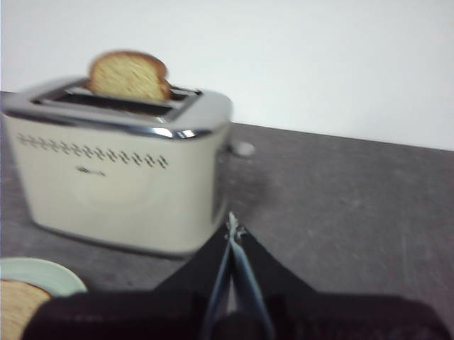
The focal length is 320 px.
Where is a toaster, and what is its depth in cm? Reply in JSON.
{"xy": [117, 173], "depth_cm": 33.7}
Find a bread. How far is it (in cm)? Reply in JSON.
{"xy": [14, 305], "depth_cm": 30.7}
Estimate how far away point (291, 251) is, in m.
0.428
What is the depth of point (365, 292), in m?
0.376
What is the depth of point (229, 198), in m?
0.525
